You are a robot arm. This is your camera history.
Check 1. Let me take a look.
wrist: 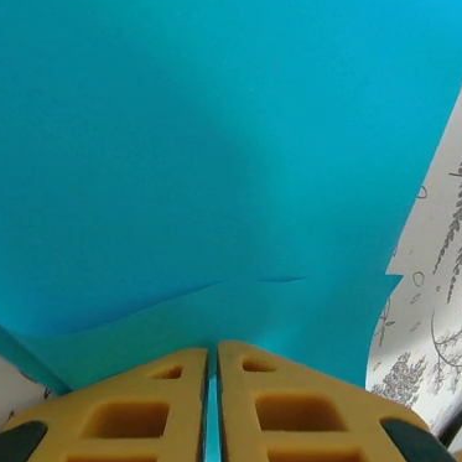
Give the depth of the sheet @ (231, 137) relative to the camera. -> about 0.077 m
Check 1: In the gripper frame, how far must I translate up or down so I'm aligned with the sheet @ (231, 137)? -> up 0.046 m
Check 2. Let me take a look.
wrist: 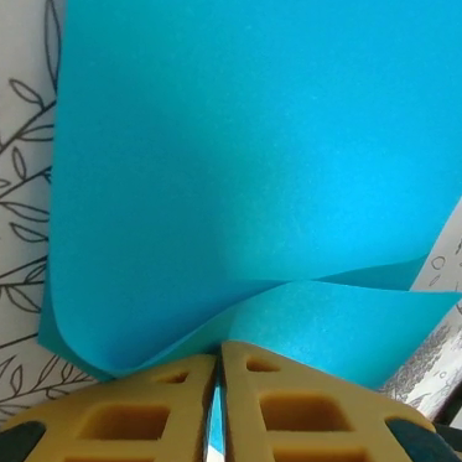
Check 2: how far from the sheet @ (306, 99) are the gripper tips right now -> about 0.053 m
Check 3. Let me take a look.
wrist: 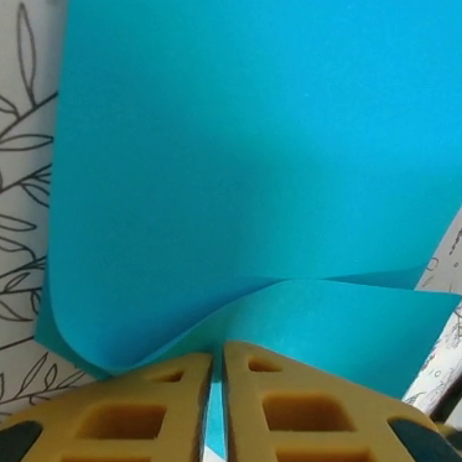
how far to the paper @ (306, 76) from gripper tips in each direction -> right 0.014 m; up 0.055 m; forward 0.003 m
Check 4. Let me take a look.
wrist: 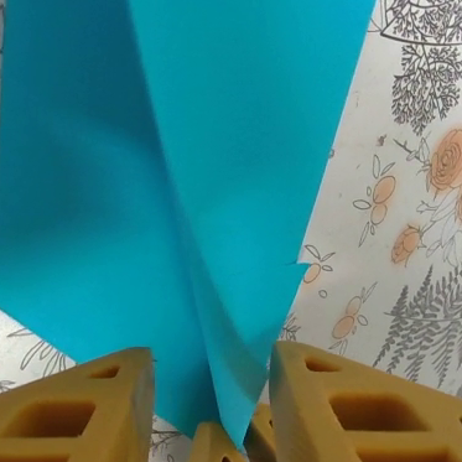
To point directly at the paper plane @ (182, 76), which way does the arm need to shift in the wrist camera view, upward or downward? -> up
